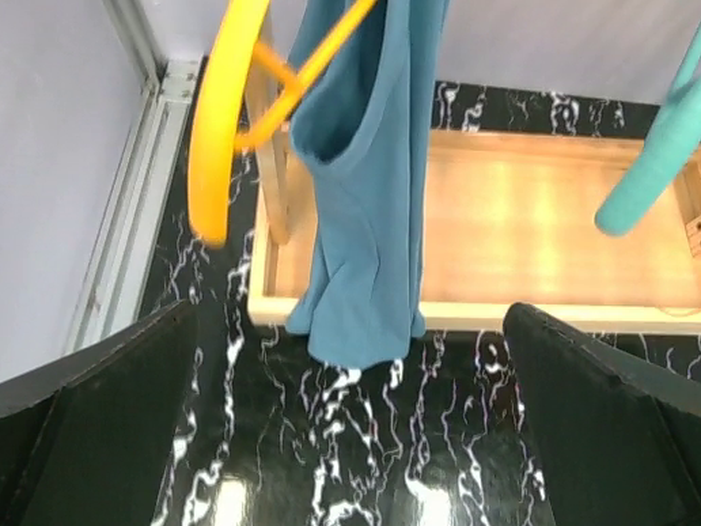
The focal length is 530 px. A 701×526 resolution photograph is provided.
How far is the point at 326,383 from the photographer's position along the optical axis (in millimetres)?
574

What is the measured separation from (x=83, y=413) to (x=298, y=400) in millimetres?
495

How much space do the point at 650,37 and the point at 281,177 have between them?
49.2cm

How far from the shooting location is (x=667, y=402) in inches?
3.03

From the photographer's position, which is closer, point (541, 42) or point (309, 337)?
point (309, 337)

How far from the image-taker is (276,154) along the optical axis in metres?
0.453

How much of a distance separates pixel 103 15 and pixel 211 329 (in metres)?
0.379

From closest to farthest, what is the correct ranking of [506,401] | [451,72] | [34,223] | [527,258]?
[34,223]
[506,401]
[527,258]
[451,72]

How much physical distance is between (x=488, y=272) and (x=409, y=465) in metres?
0.234

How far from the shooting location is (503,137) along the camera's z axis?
2.119 feet

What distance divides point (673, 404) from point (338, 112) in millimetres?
257

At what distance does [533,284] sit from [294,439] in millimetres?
322

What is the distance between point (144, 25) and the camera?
67.6 centimetres

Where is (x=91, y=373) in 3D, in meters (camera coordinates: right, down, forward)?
(-0.044, 0.019, 0.091)

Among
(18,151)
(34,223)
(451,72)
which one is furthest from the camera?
(451,72)

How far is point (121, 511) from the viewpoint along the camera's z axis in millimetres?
101

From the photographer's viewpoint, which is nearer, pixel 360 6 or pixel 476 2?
pixel 360 6

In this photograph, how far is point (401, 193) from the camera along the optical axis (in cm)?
36.5

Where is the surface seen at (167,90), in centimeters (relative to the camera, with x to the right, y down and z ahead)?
(-25.0, -23.6, 72.0)

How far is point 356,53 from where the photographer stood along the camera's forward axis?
272 mm

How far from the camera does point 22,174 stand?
490 mm

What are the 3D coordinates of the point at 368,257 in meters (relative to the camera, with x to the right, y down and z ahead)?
(0.016, -0.005, 0.461)
